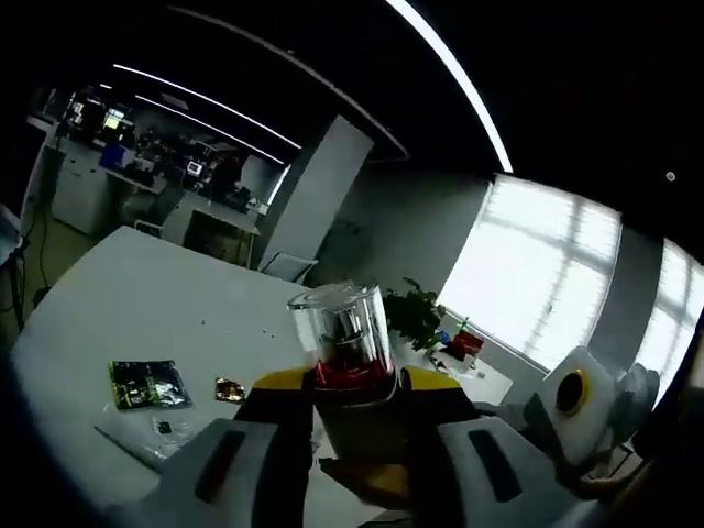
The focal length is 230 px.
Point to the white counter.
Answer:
(132, 296)

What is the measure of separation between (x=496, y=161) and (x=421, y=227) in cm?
142.1

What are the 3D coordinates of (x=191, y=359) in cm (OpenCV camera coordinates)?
(-37.1, 21.4, 39.2)

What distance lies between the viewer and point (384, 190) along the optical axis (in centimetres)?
370.1

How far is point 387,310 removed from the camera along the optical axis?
1051mm

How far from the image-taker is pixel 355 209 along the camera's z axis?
13.159 ft

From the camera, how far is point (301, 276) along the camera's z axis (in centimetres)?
184.6

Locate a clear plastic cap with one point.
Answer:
(343,325)

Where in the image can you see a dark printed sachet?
[147, 383]

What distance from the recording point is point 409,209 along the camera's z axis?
3.247 m

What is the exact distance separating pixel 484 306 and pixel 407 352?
5.070ft

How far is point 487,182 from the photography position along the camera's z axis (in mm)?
2524

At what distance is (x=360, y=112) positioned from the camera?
8.501 feet

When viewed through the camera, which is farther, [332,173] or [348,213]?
[348,213]

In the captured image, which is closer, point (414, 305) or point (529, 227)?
point (414, 305)

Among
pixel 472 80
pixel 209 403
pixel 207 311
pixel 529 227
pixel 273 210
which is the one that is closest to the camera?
pixel 209 403

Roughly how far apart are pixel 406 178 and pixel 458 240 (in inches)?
56.19

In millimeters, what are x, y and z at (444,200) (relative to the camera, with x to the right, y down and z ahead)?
(1170, -844, 2893)

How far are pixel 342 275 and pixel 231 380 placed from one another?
3.331 m

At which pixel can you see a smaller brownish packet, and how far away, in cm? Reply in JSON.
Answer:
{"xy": [229, 389], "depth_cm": 38.4}

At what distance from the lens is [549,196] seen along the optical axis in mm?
1910

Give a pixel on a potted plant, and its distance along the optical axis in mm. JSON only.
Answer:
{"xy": [414, 314], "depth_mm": 1006}
